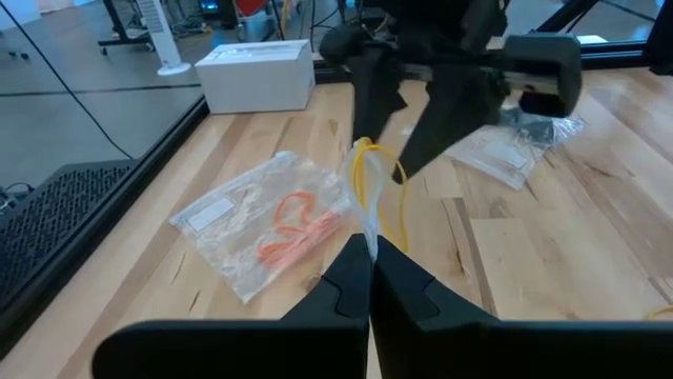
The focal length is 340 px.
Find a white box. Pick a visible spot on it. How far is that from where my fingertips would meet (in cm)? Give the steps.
Where the fingertips would meet: at (370, 252), depth: about 11.0 cm
White box: at (256, 75), depth: about 49.7 cm
Forward = object depth - fingertip depth = 49.7 - 11.0 = 38.7 cm
Right of the fingertips: about -13.2 cm
Down from the fingertips: about -19.1 cm
Straight-line distance = sqrt(forward^2 + right^2 + down^2) = sqrt(38.7^2 + (-13.2)^2 + (-19.1)^2) = 45.1 cm
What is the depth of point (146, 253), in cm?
32.1
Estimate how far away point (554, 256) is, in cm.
27.5
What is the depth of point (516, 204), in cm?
32.5
